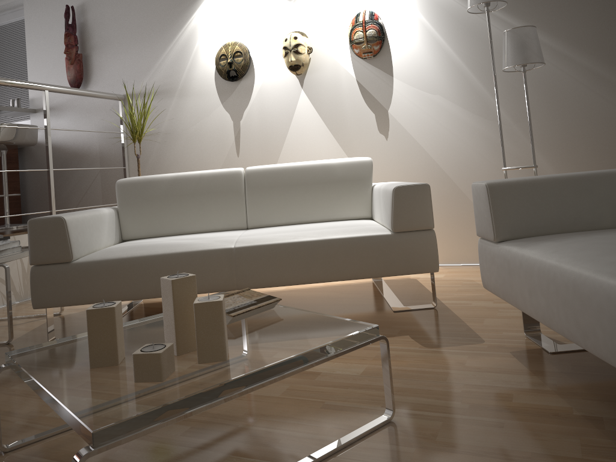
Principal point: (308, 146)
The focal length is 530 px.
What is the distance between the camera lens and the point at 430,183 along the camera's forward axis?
3.45m

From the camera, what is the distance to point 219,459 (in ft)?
4.10

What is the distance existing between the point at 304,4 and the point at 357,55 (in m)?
0.58

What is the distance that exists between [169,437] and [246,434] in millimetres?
208

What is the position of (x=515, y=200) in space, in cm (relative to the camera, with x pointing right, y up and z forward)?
(70, -18, 178)

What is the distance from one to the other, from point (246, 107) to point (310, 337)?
2.87 meters

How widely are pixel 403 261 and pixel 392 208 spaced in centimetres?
23

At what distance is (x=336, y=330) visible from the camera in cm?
136

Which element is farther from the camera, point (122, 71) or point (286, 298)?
point (122, 71)

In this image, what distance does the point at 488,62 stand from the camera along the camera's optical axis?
3.32 meters

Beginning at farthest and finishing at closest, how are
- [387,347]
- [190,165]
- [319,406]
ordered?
[190,165], [319,406], [387,347]

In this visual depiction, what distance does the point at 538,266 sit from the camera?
1.43 meters

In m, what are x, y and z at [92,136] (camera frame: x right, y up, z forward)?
(-1.91, 0.09, 4.69)

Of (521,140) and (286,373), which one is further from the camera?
(521,140)

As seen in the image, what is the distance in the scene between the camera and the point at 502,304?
238cm

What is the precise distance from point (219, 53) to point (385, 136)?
1.48m

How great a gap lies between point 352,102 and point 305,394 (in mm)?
2377

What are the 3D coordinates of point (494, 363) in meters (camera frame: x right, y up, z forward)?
(0.60, -0.70, 1.70)

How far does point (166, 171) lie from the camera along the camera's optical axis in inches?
171

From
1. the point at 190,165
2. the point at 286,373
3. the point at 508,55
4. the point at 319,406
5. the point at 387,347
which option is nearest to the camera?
the point at 286,373

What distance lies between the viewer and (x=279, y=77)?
3.93 meters

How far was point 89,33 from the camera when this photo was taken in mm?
4729
